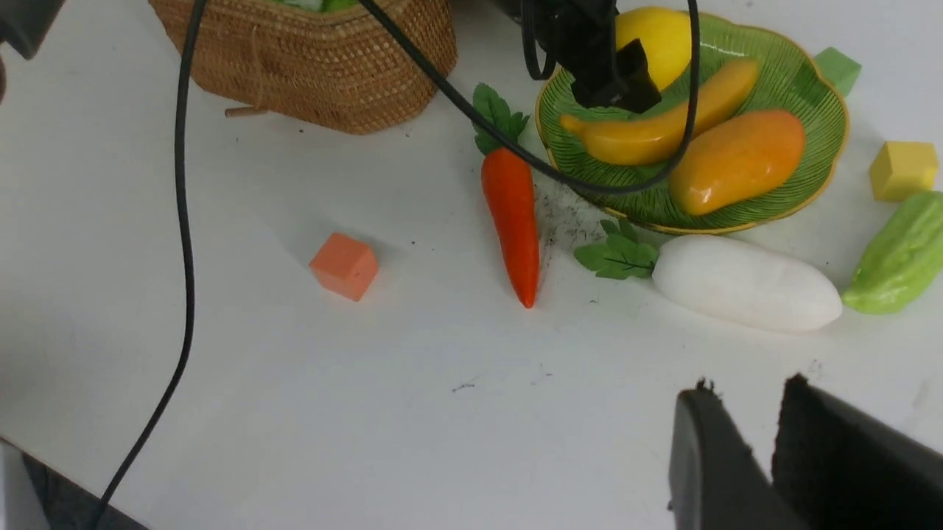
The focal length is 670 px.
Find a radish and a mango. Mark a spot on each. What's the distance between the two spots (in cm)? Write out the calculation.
Radish: pixel (738, 282), depth ≈ 46.7 cm
Mango: pixel (741, 159), depth ≈ 50.8 cm
Offset in the image plane ≈ 9.5 cm
Depth offset = 50.8 - 46.7 = 4.1 cm
Distance = sqrt(offset in the image plane^2 + depth offset^2) = sqrt(9.5^2 + 4.1^2) = 10.3 cm
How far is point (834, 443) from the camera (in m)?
0.10
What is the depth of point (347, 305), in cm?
54.1
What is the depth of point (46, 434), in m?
0.51
